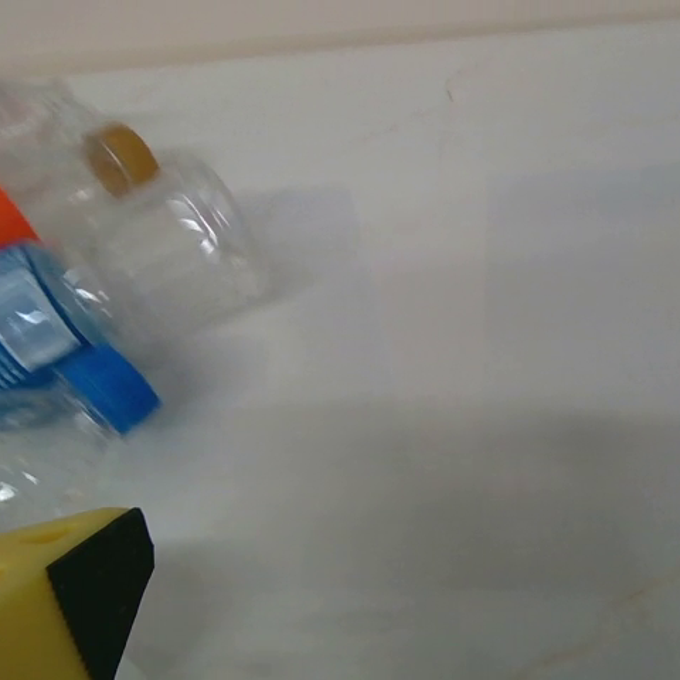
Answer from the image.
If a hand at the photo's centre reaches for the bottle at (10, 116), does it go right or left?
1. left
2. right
1.
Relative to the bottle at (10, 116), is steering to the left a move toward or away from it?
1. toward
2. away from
1.
